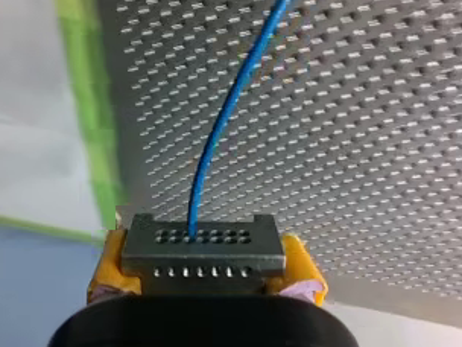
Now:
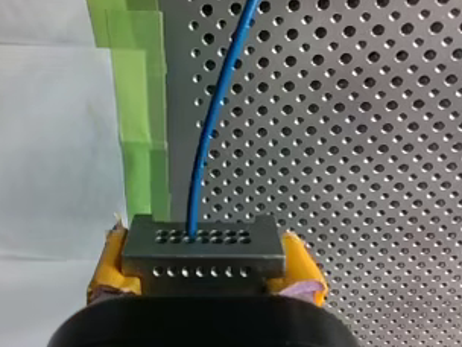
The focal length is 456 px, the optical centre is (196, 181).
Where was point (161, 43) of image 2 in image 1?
out of view
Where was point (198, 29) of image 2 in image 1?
out of view
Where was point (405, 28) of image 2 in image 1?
out of view
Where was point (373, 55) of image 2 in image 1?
out of view
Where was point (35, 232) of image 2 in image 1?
[3, 95]
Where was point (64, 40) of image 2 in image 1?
out of view
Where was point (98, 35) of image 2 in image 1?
out of view
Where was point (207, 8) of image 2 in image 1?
out of view
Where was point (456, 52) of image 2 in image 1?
out of view
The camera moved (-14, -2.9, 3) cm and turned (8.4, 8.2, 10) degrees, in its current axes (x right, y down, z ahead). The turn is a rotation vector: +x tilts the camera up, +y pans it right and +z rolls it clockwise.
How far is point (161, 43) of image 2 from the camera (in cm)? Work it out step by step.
In image 1: out of view, so can't triangulate
Depth ≈ 33.8 cm
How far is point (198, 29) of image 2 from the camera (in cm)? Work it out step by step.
In image 1: out of view, so can't triangulate
Depth ≈ 33.1 cm
